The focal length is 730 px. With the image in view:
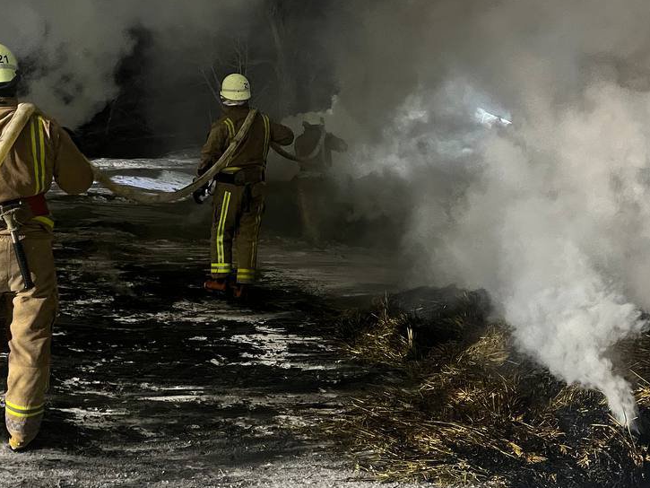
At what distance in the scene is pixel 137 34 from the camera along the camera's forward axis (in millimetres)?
12786

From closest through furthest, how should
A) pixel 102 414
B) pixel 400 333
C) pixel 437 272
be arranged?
pixel 102 414
pixel 400 333
pixel 437 272

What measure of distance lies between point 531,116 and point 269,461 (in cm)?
314

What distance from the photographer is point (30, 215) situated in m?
3.34

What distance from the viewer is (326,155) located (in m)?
9.71

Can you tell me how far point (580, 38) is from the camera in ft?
16.8

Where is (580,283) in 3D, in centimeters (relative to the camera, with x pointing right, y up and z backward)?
(146, -23, -432)

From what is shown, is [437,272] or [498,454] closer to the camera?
[498,454]

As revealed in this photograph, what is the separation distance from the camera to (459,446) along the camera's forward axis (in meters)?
3.71

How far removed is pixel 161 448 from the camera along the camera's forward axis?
3.54 metres

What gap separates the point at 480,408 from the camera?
408 cm

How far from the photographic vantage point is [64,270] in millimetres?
6899

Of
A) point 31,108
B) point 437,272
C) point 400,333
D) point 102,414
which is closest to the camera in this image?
point 31,108

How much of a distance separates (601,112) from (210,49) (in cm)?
1097

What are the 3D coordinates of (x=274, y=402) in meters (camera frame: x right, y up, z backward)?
(-0.30, -0.91, -4.22)

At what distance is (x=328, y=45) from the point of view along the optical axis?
40.7 ft

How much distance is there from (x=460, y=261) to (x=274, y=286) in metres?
1.75

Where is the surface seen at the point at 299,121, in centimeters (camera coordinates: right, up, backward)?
(-44, 210, -1243)

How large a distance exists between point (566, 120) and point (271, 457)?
2.94 metres

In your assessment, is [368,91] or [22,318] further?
[368,91]

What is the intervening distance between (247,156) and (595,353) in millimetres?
3352

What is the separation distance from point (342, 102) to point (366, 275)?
518 centimetres

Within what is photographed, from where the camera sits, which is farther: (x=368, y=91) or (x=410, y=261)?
(x=368, y=91)
